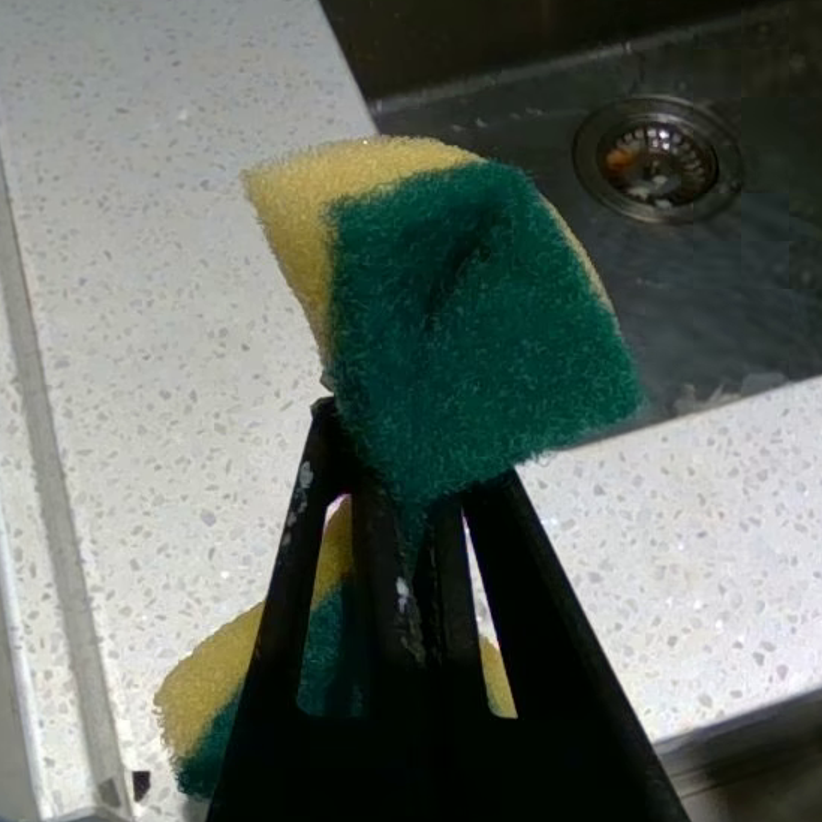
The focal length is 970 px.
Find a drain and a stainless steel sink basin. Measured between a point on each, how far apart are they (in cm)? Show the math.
Drain: pixel (659, 157), depth ≈ 67.9 cm
Stainless steel sink basin: pixel (659, 50), depth ≈ 71.5 cm
Difference across the image ≈ 9.3 cm
Depth difference = 71.5 − 67.9 = 3.6 cm
Total distance = √(difference across the image² + depth difference²) = √(9.3² + 3.6²) = 10.0 cm
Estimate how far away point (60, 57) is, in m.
0.435
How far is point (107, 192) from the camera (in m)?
0.396
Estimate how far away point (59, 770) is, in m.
0.252
